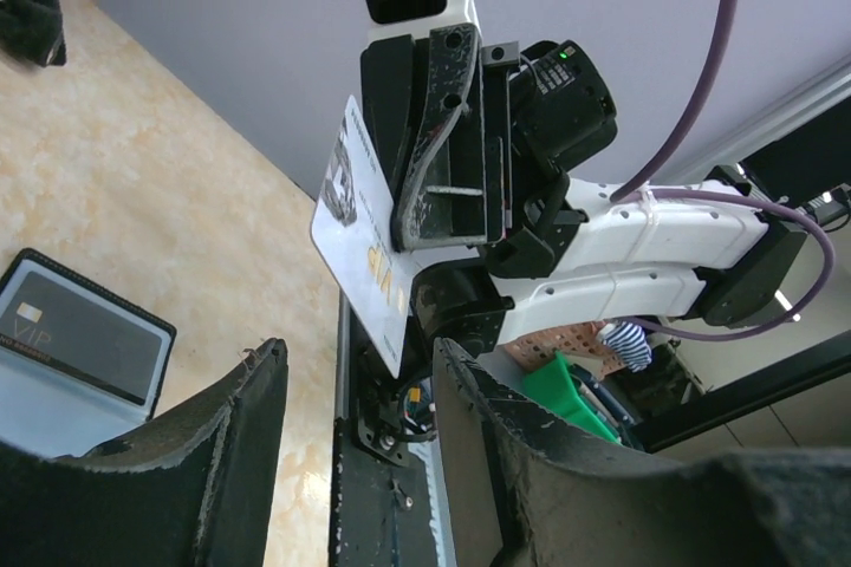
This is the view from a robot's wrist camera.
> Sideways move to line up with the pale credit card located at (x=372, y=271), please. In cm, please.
right 0.4 cm
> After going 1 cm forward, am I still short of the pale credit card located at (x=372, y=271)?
yes
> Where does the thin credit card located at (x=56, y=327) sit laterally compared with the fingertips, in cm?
left 16.6 cm
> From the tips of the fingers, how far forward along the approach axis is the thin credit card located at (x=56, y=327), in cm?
7.9 cm
